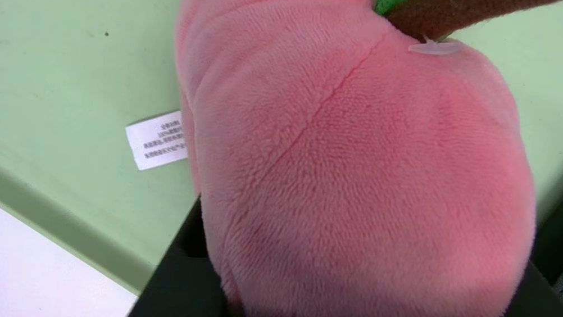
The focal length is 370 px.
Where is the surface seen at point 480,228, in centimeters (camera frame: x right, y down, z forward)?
(3.5, 1.2, 6.2)

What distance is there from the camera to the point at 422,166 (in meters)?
0.066

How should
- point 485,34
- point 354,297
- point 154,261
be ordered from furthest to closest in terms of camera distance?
point 154,261
point 485,34
point 354,297

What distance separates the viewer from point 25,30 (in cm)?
15.7

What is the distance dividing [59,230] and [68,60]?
7.6 centimetres

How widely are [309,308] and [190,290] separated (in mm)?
25

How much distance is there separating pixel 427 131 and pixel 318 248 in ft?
0.100

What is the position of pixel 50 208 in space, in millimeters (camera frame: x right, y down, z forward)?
(-105, 23, 170)

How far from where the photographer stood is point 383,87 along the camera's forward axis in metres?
0.073

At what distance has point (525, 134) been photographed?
14.6cm

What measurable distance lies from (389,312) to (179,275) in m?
0.043

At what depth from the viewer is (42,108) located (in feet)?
0.534

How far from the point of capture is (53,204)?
6.69 inches

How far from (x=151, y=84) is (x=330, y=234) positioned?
0.121 meters

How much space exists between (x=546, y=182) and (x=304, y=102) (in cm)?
13.5

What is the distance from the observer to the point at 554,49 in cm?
13.9

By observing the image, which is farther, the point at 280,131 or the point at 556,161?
the point at 556,161

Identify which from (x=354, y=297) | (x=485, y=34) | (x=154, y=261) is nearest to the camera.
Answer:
(x=354, y=297)

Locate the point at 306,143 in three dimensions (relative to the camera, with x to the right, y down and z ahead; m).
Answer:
(0.005, -0.003, 0.069)

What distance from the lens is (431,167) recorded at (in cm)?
6.6

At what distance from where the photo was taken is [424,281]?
0.060 m

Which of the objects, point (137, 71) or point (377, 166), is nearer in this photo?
point (377, 166)

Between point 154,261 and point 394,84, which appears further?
point 154,261
